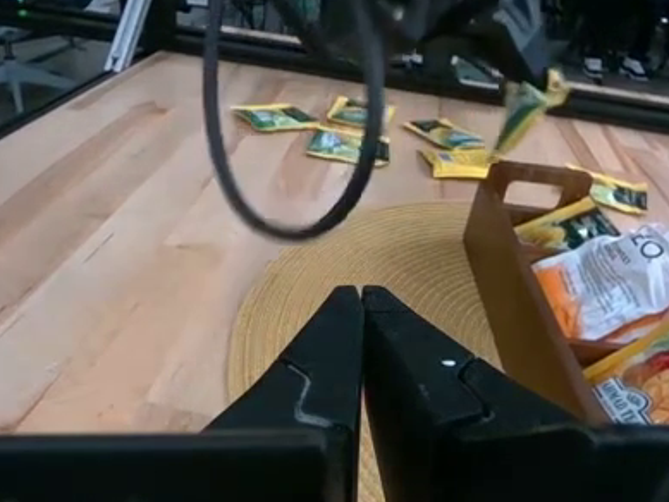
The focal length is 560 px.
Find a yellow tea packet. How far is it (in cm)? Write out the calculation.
Position in the image: (276, 116)
Edge pixels: (239, 117), (313, 117)
Size in the image = 313 − 239 = 74 px
True size ≈ 7.8 cm
Distance = focal length × true size / size in the image = 560 × 7.8 / 74 = 59.0 cm
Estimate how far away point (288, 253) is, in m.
0.372
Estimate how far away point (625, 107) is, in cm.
68.4
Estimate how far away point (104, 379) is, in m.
0.267
